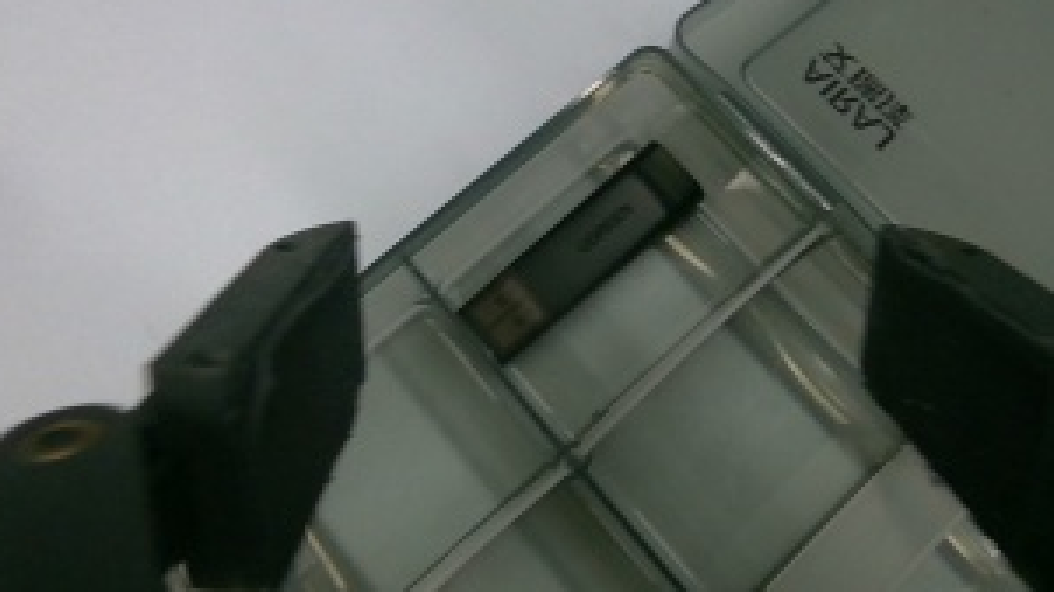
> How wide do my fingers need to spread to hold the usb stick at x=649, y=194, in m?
0.017
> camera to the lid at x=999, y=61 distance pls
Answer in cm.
18.6
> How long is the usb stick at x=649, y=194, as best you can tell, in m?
0.059
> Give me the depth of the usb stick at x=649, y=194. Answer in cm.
17.3
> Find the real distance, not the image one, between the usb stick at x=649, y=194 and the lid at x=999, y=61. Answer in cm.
9.6
